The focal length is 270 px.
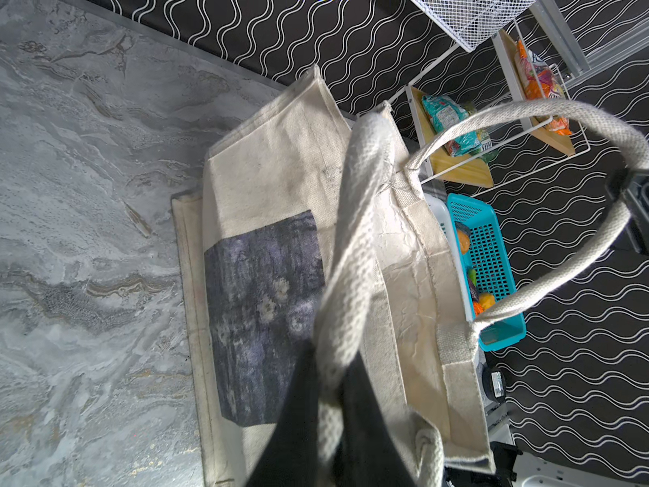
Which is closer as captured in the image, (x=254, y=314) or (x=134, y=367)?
(x=254, y=314)

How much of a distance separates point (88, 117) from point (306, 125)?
32.8cm

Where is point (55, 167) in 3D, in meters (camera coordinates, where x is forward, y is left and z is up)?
(0.335, 0.319, 0.085)

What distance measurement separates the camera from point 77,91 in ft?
1.198

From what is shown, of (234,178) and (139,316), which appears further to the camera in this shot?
(139,316)

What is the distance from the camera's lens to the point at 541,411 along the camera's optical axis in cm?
67.9

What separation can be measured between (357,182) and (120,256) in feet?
1.222

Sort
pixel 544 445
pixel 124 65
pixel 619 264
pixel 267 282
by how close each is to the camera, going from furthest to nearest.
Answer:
pixel 544 445
pixel 619 264
pixel 124 65
pixel 267 282

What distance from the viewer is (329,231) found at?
0.237 metres

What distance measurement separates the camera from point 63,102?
35.4 centimetres

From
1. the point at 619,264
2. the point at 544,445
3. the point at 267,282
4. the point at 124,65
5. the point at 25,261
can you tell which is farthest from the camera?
the point at 544,445

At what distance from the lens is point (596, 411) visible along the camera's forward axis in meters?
0.599

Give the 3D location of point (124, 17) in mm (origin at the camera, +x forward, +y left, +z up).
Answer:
(430, 317, 337)

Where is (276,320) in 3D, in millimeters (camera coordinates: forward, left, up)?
(259, 44, -66)

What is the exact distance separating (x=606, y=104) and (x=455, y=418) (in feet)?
2.672

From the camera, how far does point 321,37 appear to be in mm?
498

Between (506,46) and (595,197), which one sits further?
(595,197)

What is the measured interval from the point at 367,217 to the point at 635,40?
3.066 feet

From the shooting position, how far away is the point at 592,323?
0.610m

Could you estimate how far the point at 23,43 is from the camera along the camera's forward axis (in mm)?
345

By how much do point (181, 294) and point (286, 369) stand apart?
0.204m

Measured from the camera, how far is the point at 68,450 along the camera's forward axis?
11.59 inches

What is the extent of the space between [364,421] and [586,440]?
88.7 centimetres
